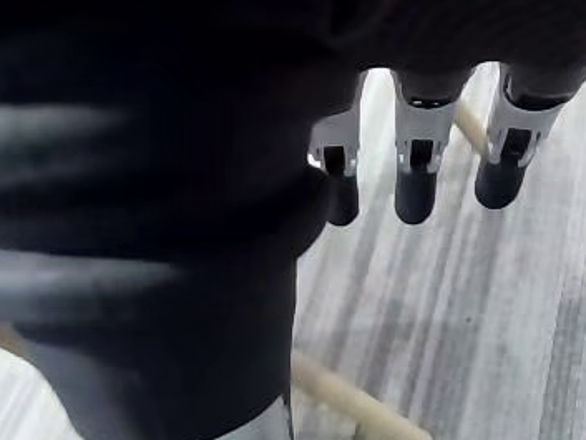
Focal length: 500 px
Find the distance between point 563,200 and the pale wooden leg at 357,407. Give it in centimeters.
about 28.2 centimetres

So is the pale wooden leg at 357,407 further from the camera than 80 centimetres, would you say? Reply YES or NO.
NO

how about point 563,200, is it farther than 20 centimetres from the camera
Reply YES or NO.
YES

What's the range from the camera to point 543,251? Give it in centimeters.
about 45.3 centimetres

